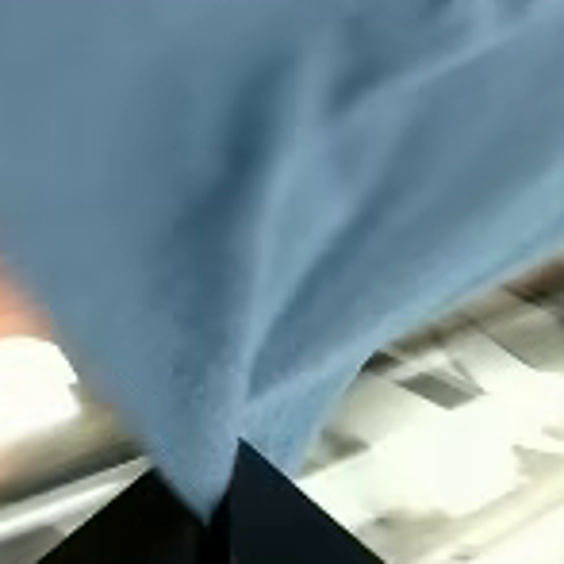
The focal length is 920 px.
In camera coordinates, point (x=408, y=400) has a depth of 36 centimeters.
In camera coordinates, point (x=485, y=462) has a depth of 42 centimeters.
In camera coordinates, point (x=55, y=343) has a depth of 24 centimeters.
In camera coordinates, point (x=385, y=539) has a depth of 40 centimeters.
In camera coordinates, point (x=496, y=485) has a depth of 44 centimeters.
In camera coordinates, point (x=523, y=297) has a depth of 39 centimeters.
